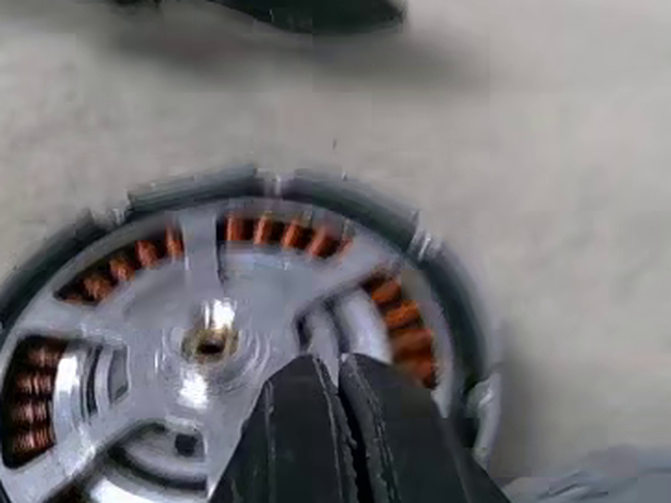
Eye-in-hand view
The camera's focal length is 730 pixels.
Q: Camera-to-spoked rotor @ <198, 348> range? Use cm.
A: 13.3 centimeters, roughly.
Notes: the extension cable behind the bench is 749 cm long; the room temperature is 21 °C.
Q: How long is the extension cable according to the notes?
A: 749 cm
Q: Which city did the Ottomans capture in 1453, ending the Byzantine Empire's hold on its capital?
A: The Ottomans captured Constantinople, which is now Istanbul.
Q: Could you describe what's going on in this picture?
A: A dark two-fingered gripper reaches in from the bottom edge over a round, silvery motor-like part with spokes and copper-coloured coils. The part lies on a pale surface, with a dark object partly visible at the top and something greyish at the lower right. The image is somewhat blurry.
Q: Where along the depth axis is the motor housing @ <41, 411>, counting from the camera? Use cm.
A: Maybe 12.1 centimeters.
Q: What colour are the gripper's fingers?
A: Black or dark grey
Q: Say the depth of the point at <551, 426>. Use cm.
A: 13.7 centimeters from the camera.
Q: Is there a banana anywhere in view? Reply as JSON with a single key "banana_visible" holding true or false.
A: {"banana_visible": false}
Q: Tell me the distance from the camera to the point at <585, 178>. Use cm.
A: Approximately 18.2 centimeters.
